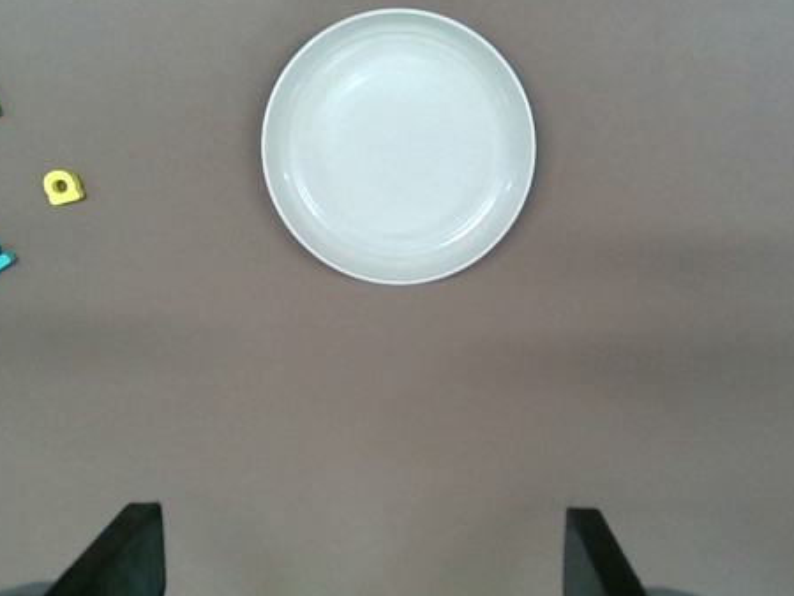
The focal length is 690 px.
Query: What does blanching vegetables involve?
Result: Briefly boiling, then cooling in ice water
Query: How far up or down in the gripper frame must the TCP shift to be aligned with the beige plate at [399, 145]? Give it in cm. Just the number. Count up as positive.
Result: 11.5
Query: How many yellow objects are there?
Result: Just one
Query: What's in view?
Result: A pale plate, a small yellow piece with a hole, part of a blue object, a sliver of something dark at the left edge, and two dark gripper fingers
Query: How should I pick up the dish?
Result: Grip it firmly by the rim and keep it level as you lift.
